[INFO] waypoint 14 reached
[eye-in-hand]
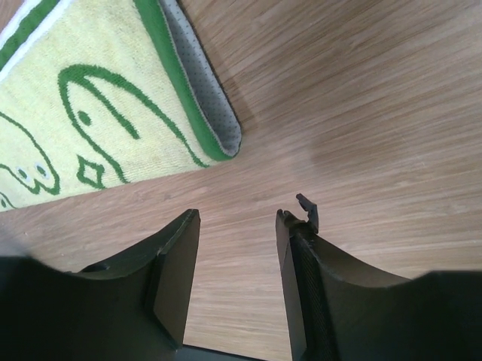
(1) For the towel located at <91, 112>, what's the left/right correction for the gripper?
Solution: left: 0.10 m
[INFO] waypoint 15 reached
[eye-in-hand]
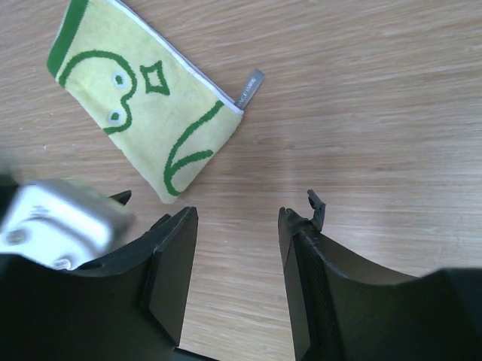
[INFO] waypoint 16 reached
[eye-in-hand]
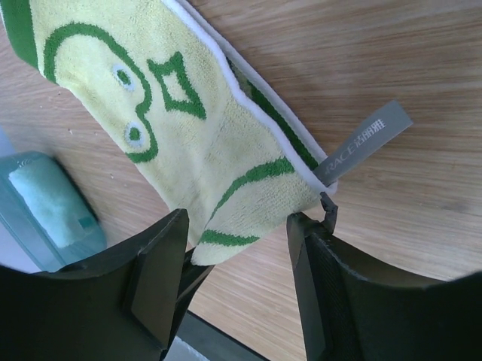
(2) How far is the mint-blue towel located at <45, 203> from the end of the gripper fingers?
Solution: 0.37 m
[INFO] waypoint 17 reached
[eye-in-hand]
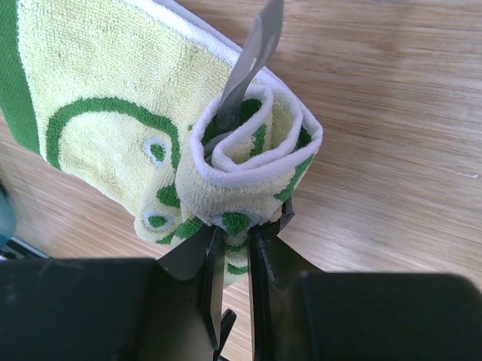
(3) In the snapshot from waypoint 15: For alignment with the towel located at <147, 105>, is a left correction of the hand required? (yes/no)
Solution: yes
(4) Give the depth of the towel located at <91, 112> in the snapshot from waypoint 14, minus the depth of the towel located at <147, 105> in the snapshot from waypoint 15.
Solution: -0.12 m
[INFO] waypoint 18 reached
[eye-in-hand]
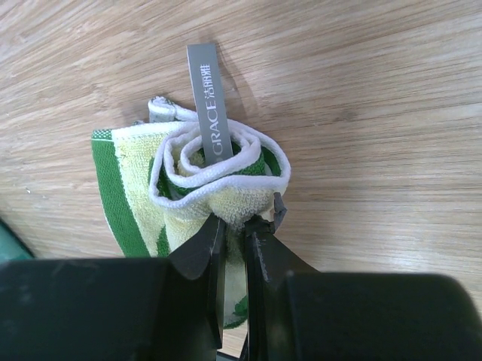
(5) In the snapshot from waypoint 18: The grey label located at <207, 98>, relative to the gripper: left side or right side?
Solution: left
